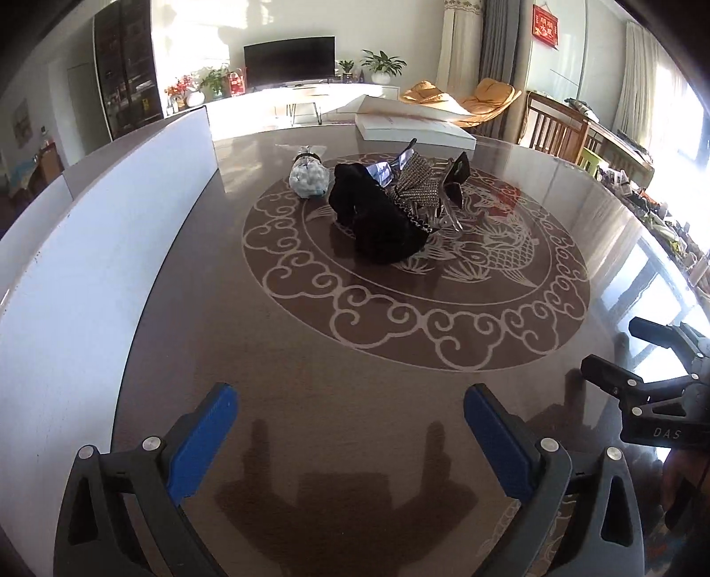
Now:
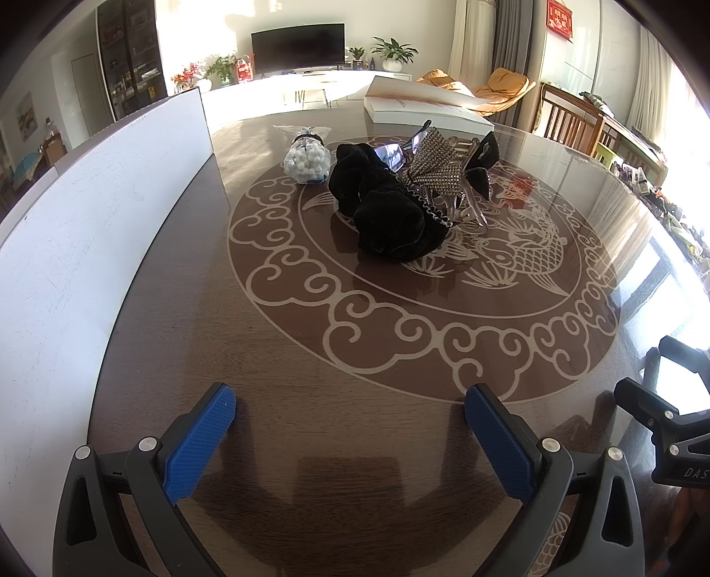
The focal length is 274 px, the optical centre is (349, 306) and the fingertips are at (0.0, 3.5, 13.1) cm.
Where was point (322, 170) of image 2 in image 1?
[321, 186]
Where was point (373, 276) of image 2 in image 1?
[368, 274]
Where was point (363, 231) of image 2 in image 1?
[358, 237]
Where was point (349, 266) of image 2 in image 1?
[347, 266]
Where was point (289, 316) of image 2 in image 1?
[300, 306]
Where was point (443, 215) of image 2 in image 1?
[424, 223]
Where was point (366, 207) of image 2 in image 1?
[361, 218]
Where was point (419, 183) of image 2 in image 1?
[404, 197]
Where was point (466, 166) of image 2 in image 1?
[444, 181]
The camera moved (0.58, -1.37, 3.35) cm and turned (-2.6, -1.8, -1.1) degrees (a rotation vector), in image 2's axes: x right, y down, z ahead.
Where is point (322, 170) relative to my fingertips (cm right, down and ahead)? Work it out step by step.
In image 1: (321, 186)
Lens distortion: small
Without the rotation = (321, 186) rotated by (2.6, 1.8, 1.1) degrees = (332, 171)
Parallax in x = 332 - 322 = 10 px
Pixels from centre = 332 - 349 = -17 px
Depth = (focal length · move right - pixels from centre · move ahead) / parallax = (274 · 0.58 - (-17) · 3.35) / 10 = (158.92 - (-56.95)) / 10 = 215.87 / 10 = 21.6 cm
Right of the camera ≈ -2.3 cm
Down from the camera ≈ -11.8 cm
Offset = (right, down, depth) - fingertips = (-2.3, -11.8, 21.6) - (0.0, 3.5, 13.1) = (-2.3, -15.3, 8.5) cm
Between the fingers? no
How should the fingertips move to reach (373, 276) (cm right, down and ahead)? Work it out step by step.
In image 1: (368, 274)
Lens distortion: small
Without the rotation = (368, 274) rotated by (2.6, 1.8, 1.1) degrees = (378, 262)
Parallax in y = 262 - 276 = -14 px
Pixels from centre = 262 - 306 = -44 px
Depth = (focal length · move down - pixels from centre · move ahead) / parallax = (274 · (-1.37) - (-44) · 3.35) / (-14) = (-375.38 - (-147.4)) / (-14) = -227.98 / (-14) = 16.3 cm
Right of the camera = (x - centre x) · depth / focal length = (373 - 349) · 16.3 / 274 = 1.4 cm
Down from the camera = (y - centre y) · depth / focal length = (276 - 306) · 16.3 / 274 = -1.8 cm
Offset = (right, down, depth) - fingertips = (1.4, -1.8, 16.3) - (0.0, 3.5, 13.1) = (1.4, -5.3, 3.2) cm
Between the fingers? no
